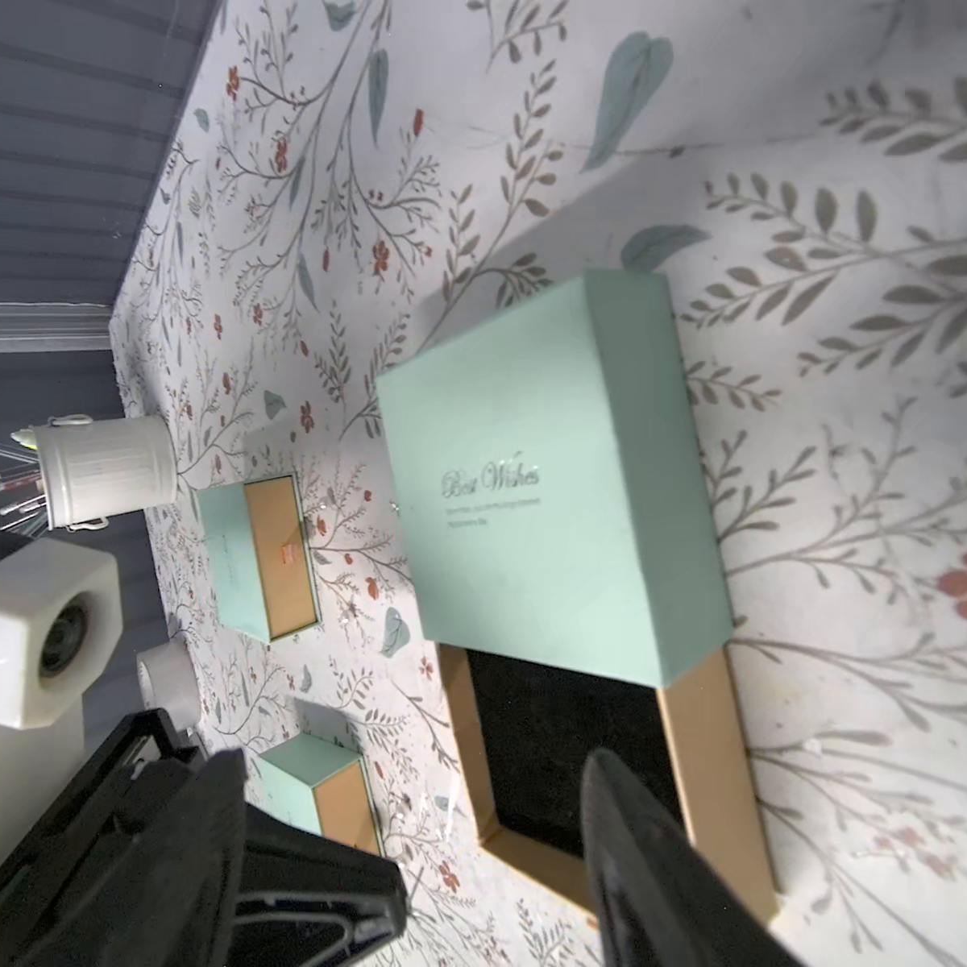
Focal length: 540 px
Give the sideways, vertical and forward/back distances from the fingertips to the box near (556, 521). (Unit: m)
Right: 0.035 meters; up: 0.014 meters; forward: 0.060 meters
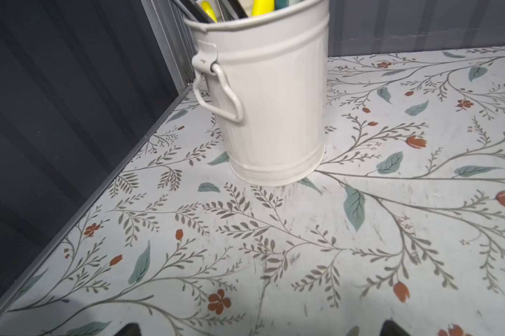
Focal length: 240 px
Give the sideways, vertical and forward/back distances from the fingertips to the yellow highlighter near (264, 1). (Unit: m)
Right: 0.005 meters; up: 0.127 meters; forward: 0.146 meters
